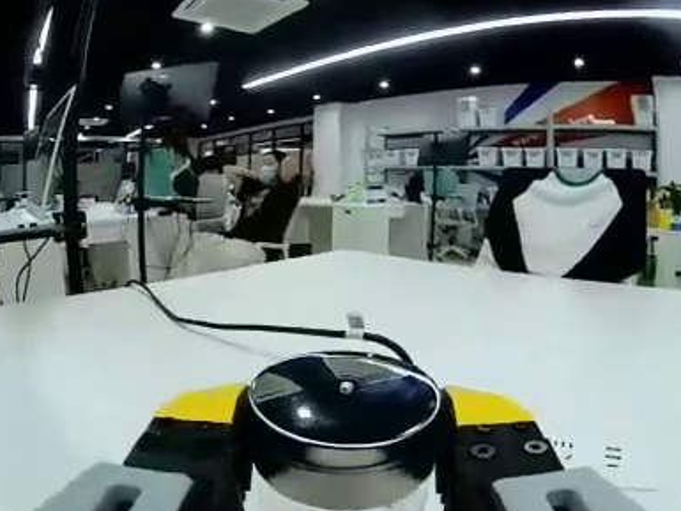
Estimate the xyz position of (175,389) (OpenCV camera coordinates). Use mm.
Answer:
(-147, 124, 300)

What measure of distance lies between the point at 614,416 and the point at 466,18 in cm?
423.4

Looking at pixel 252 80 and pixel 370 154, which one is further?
pixel 370 154

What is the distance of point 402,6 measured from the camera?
10.269 ft

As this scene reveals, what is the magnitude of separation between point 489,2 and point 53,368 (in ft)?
13.492

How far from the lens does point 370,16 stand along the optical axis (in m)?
3.384

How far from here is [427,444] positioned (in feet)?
0.293

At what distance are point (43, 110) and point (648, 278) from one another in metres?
7.421

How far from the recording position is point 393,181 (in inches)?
217.15

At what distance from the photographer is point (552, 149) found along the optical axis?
155.01 inches

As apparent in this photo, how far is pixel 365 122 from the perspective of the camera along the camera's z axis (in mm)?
5478

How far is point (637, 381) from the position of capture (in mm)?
274

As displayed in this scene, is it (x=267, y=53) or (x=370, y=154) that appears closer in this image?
(x=267, y=53)

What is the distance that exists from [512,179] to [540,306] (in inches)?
21.27

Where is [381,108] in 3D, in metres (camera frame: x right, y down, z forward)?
(0.624, -2.242, 5.396)

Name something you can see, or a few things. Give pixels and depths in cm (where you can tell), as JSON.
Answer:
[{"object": "black cable", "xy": [283, 329]}, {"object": "white table", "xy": [632, 365], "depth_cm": 30.7}]

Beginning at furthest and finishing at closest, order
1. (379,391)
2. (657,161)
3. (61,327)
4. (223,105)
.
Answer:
1. (223,105)
2. (657,161)
3. (61,327)
4. (379,391)

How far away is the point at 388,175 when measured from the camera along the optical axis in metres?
5.534
